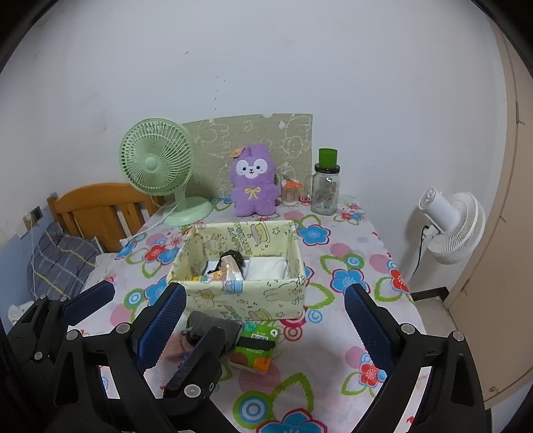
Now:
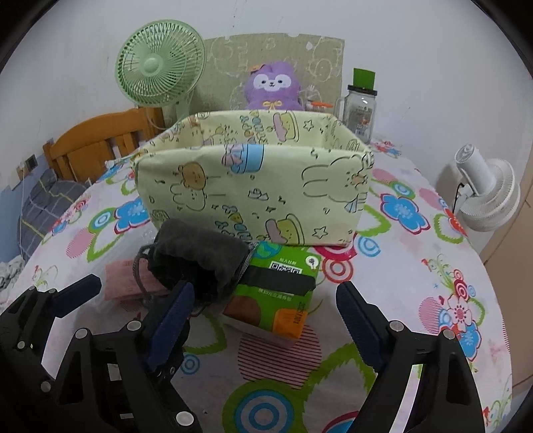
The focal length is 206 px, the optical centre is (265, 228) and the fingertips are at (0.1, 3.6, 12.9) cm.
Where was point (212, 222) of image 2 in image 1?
[218, 312]
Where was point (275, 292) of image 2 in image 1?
[254, 349]
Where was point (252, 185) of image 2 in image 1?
[238, 298]
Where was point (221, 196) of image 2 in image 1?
[222, 301]
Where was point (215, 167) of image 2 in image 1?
[218, 291]
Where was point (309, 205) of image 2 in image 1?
[270, 304]
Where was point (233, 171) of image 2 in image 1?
[227, 292]
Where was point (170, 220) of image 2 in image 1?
[195, 312]
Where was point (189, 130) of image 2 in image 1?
[193, 239]
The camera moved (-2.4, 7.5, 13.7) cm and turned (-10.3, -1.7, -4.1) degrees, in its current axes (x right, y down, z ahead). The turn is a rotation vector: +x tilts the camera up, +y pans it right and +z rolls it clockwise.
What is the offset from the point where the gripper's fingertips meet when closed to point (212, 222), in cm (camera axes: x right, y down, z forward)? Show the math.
In image 1: (218, 312)
Lens distortion: too large to triangulate
Depth ≈ 17.5 cm
Right of the camera = (x - centre x) * depth / focal length = (212 - 265) * 17.5 / 206 = -4.5 cm
Down from the camera = (y - centre y) * depth / focal length = (222 - 228) * 17.5 / 206 = -0.5 cm
Offset = (right, down, depth) - fingertips = (-4.5, -0.5, 17.5) - (0.1, 3.6, 12.9) = (-4.6, -4.1, 4.6) cm
Between the fingers? no
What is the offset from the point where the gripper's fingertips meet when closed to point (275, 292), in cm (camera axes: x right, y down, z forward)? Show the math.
In image 1: (254, 349)
Lens distortion: too large to triangulate
Depth ≈ 13.3 cm
Right of the camera ≈ 0.7 cm
Down from the camera ≈ 4.3 cm
Offset = (right, down, depth) - fingertips = (0.7, 4.3, 13.3) - (0.1, 3.6, 12.9) = (0.6, 0.7, 0.4) cm
Between the fingers? yes
